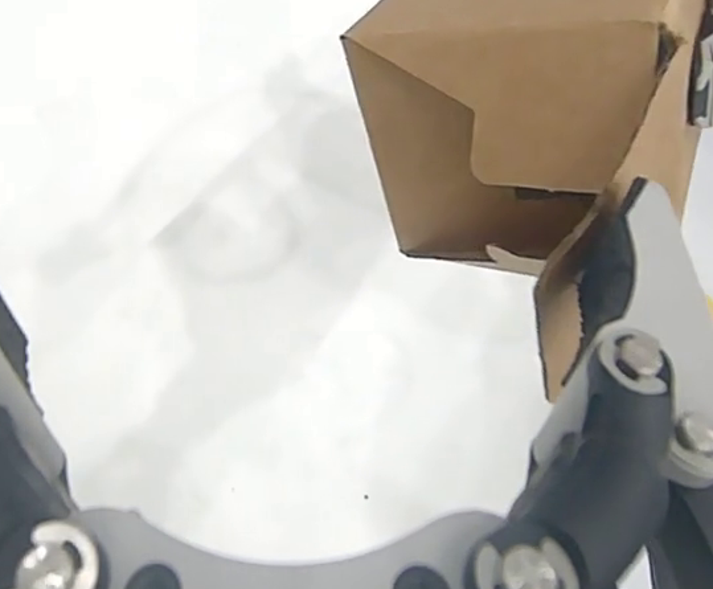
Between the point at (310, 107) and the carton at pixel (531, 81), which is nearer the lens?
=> The carton at pixel (531, 81).
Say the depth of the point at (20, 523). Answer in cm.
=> 7 cm.
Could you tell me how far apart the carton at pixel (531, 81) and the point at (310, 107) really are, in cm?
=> 30 cm.
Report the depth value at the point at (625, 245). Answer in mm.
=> 112 mm.
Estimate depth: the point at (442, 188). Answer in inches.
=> 8 in.
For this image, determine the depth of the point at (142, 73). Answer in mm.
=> 344 mm.
